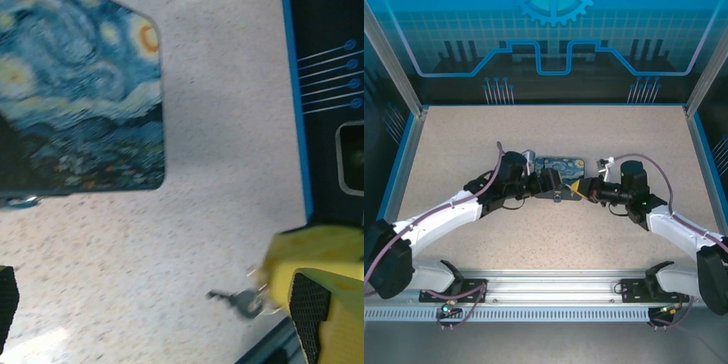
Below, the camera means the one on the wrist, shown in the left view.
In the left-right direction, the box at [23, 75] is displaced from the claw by 6.7 cm to the left.
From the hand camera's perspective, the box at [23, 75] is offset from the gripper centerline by 3.8 cm up.
